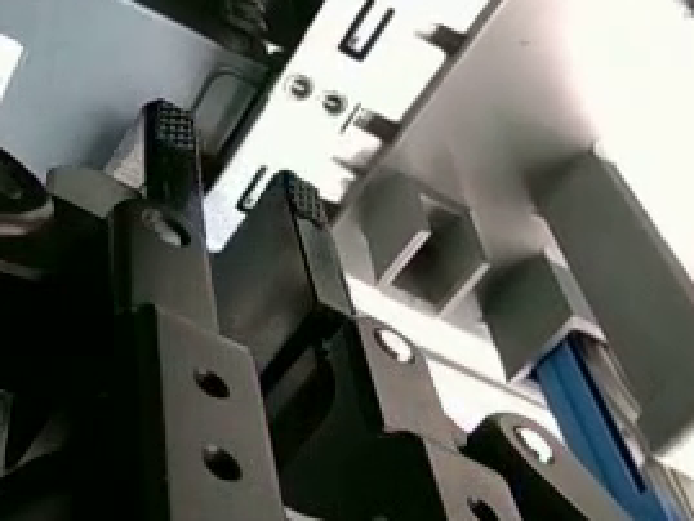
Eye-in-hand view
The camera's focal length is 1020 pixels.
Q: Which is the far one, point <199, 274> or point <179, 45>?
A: Point <179, 45>.
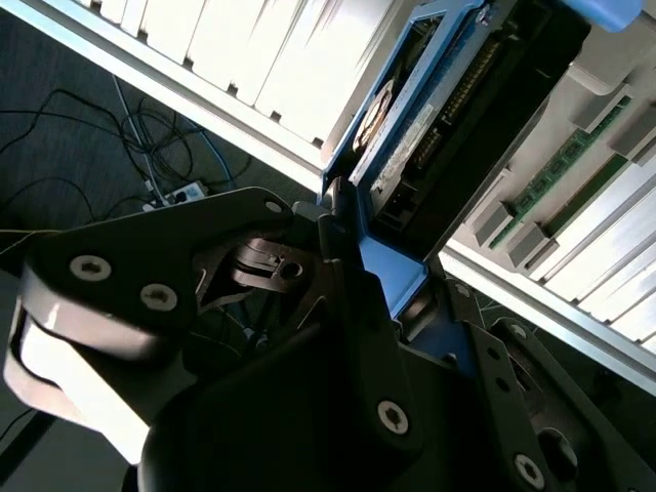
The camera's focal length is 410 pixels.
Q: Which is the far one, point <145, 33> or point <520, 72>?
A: Point <145, 33>.
